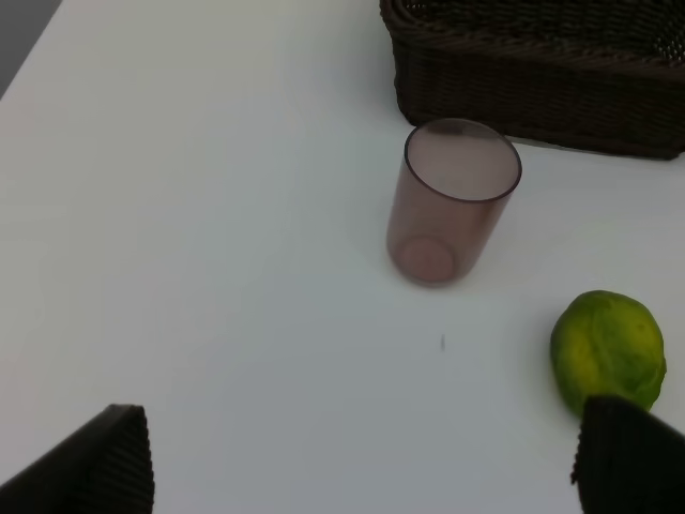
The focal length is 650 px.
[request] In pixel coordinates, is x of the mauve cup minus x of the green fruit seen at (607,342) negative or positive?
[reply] Negative.
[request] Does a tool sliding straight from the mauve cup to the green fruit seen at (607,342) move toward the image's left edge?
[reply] No.
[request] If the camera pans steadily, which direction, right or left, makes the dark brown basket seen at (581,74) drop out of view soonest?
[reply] Left.
